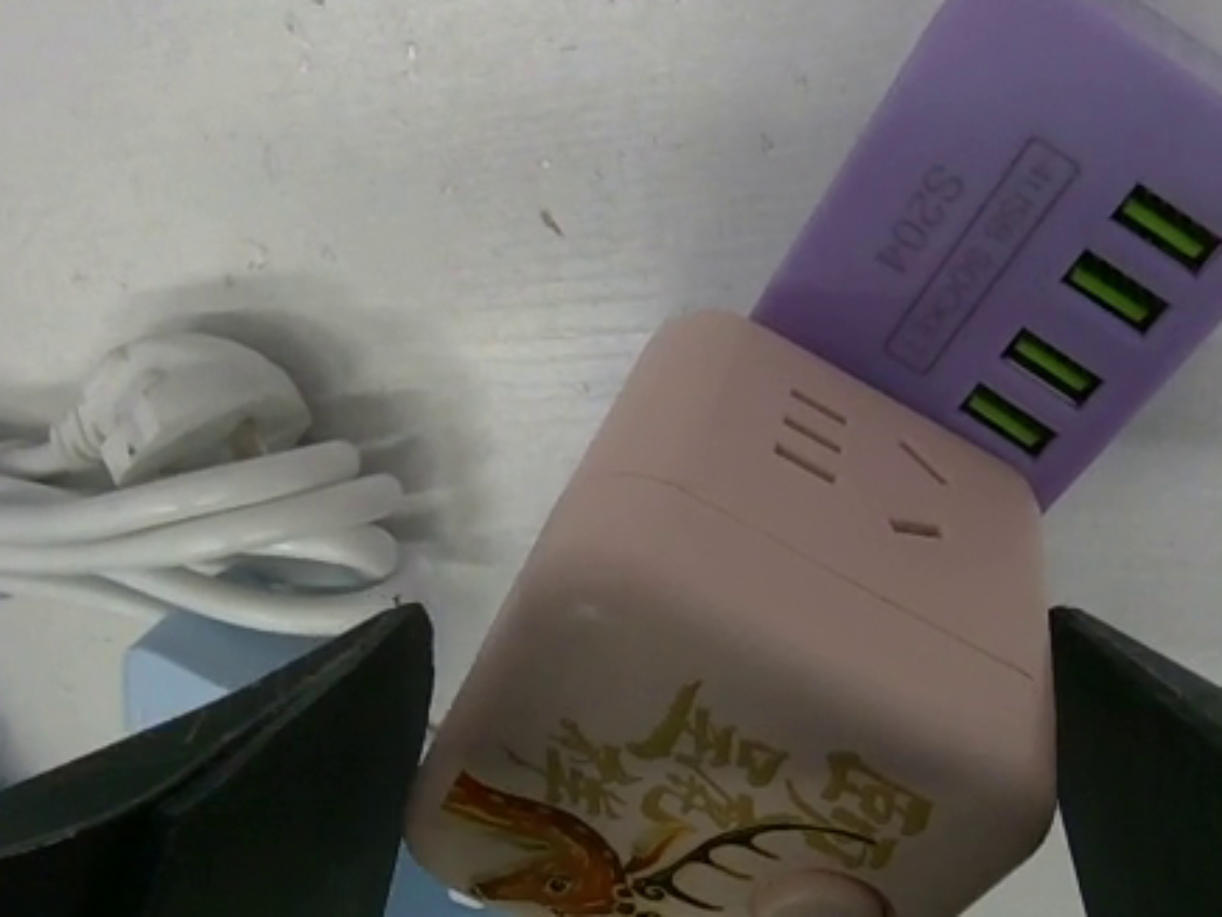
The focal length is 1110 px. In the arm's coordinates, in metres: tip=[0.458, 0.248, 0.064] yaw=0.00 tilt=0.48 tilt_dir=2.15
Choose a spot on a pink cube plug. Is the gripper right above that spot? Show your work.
Pink cube plug: pixel (749, 741)
Where the gripper would land: (732, 635)
Error right in the image ≈ 0.012 m
Error up in the image ≈ 0.014 m (measured in the arm's xy plane; from this camera angle, the point appears below the landing spot)
Image right, in the arm's axes = (cos(yaw), sin(yaw)) = (cos(0.00), sin(0.00)) = (1.000, 0.000)
Image up, in the arm's axes = (-sin(yaw), cos(yaw)) = (0.000, 1.000)
Move = error right × image right + error up × image up = 0.012 × (1.000, 0.000) + 0.014 × (0.000, 1.000) = (0.012, 0.014) m
New position = tip + move = (0.458, 0.248) + (0.012, 0.014) = (0.470, 0.262) m
Distance to move = √(0.012² + 0.014²) = 0.018 m
Lined up (within 0.02 m)? 0.018 < 0.02, so yes
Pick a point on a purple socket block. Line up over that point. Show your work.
Purple socket block: pixel (1058, 234)
Where the gripper would land: (732, 635)
Error right in the image ≈ 0.035 m
Error up in the image ≈ 0.052 m
Image right, in the arm's axes = (cos(yaw), sin(yaw)) = (cos(0.00), sin(0.00)) = (1.000, 0.000)
Image up, in the arm's axes = (-sin(yaw), cos(yaw)) = (0.000, 1.000)
Move = error right × image right + error up × image up = 0.035 × (1.000, 0.000) + 0.052 × (0.000, 1.000) = (0.035, 0.052) m
New position = tip + move = (0.458, 0.248) + (0.035, 0.052) = (0.493, 0.300) m
Distance to move = √(0.035² + 0.052²) = 0.063 m
Lined up to begin with (within 0.02 m)? 0.063 ≥ 0.02, so no
